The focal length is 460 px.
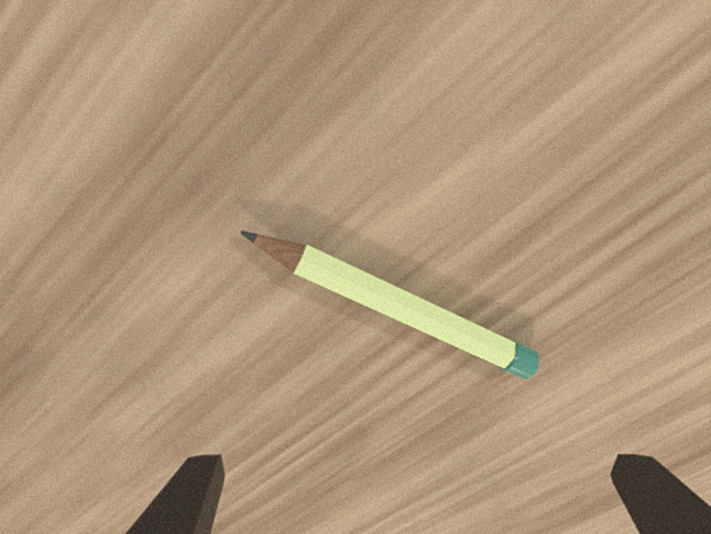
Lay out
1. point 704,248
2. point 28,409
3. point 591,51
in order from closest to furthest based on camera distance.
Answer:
point 591,51, point 704,248, point 28,409

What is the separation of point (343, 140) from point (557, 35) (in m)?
0.06

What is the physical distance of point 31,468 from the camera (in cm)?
18.0

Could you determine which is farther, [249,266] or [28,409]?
[28,409]

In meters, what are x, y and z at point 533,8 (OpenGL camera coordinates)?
(0.041, 0.059, -0.105)

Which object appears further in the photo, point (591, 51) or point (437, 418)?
point (437, 418)

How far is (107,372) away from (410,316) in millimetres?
106

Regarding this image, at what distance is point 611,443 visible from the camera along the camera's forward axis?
0.560 ft

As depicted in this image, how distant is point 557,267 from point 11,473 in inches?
8.54

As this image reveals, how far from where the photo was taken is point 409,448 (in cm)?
17.3

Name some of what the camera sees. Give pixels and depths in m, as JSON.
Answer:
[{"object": "pencil", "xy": [399, 305], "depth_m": 0.132}]

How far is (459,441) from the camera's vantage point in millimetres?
171

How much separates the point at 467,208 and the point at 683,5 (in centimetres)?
6.6

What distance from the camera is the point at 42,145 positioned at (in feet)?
0.40

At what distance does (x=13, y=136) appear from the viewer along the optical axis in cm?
12.0

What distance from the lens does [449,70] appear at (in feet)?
0.37

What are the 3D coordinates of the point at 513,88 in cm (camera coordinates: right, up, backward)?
(3.9, 4.4, -11.3)

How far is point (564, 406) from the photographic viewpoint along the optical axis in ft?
0.53
